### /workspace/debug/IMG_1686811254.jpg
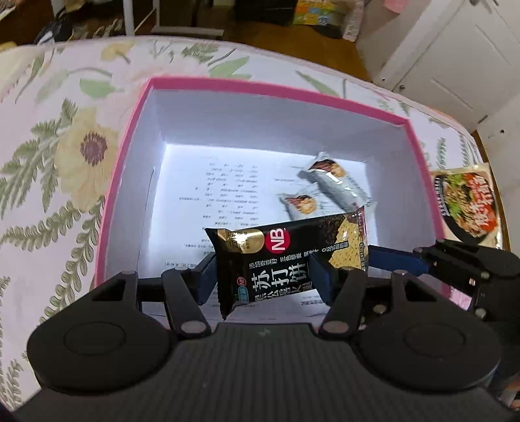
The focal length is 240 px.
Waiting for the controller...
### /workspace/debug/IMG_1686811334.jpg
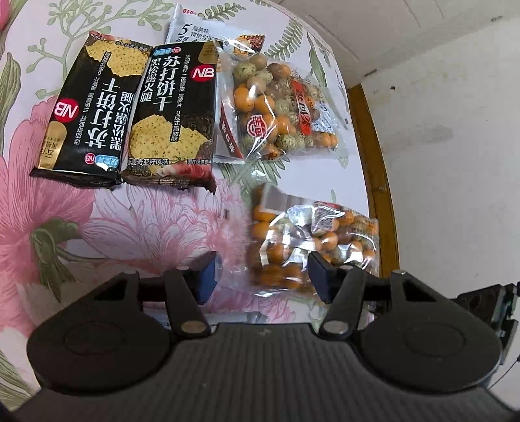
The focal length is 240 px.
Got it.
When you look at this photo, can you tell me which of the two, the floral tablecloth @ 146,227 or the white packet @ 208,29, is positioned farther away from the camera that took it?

The white packet lies farther out.

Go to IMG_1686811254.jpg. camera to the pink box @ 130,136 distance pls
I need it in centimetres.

It's roughly 17 centimeters from the lens.

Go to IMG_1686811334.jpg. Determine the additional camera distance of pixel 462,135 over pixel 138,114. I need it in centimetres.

Estimated 82 centimeters.

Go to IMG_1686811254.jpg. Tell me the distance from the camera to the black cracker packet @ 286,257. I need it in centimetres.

15 centimeters.

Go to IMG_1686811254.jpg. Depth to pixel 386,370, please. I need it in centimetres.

The depth is 4 centimeters.

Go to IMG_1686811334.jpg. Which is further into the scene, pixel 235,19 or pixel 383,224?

That's pixel 383,224.

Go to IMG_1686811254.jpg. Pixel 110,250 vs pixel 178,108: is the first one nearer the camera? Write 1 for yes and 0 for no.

1

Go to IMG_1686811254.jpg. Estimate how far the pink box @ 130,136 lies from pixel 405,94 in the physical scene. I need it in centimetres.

About 153 centimeters apart.

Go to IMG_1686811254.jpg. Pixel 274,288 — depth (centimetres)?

Somewhere near 15 centimeters.

